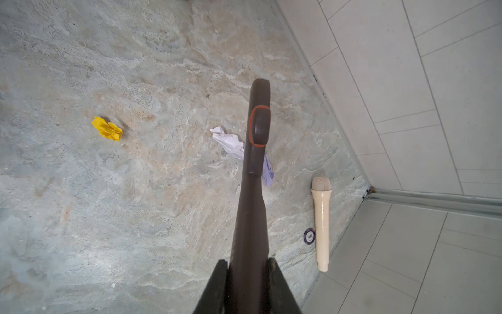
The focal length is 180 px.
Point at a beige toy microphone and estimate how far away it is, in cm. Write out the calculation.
Position in the image: (321, 222)
Edge pixels: (320, 176), (327, 270)
Apparent span = sqrt((327 - 320)^2 + (270 - 176)^2) = 94 px
True span ≈ 23.5 cm
Depth = focal length * true span / apparent span = 180 * 23.5 / 94 = 45.0 cm
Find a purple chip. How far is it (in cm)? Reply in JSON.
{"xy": [309, 235], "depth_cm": 47.2}
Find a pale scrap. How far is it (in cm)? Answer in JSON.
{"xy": [229, 143], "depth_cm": 35.5}
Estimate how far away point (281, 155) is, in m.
0.43
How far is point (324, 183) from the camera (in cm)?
44.1
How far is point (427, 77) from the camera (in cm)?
35.5
